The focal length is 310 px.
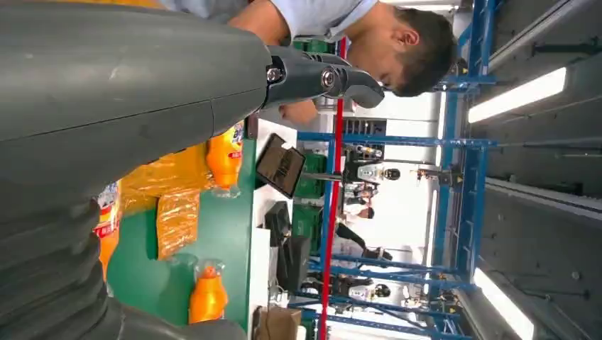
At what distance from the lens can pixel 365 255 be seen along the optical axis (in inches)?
111.07

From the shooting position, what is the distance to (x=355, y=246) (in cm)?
286.3
